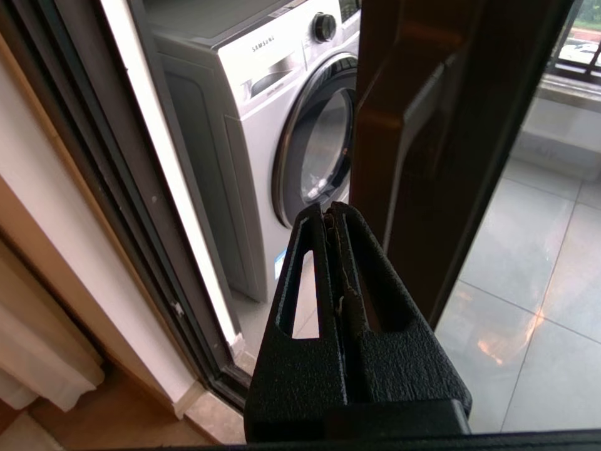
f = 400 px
Between the surface at (574, 264) and the surface at (162, 362), the one lying at greater depth is the surface at (574, 264).
Between the surface at (574, 264) and the surface at (72, 238), the distance is one hundred thirty-three centimetres.
In this image, the depth of the surface at (277, 213) is roughly one hundred seven centimetres.
The z-distance from the camera to the surface at (26, 190) is fifty-four centimetres.
The surface at (109, 415) has a depth from the camera of one hundred nine centimetres.
